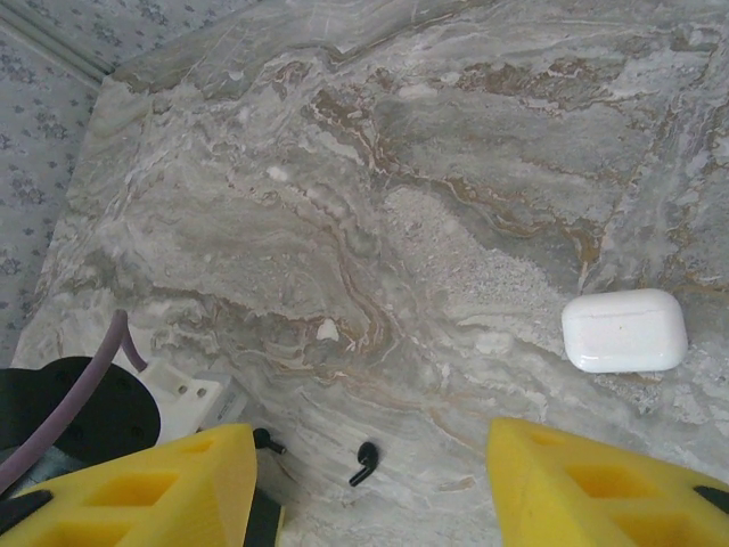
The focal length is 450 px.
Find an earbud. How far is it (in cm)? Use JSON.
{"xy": [365, 462], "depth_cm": 30.4}
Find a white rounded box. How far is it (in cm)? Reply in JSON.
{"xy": [625, 331], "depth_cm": 23.8}
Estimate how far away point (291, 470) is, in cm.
34.1
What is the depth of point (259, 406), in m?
0.37
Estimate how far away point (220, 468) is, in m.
0.07
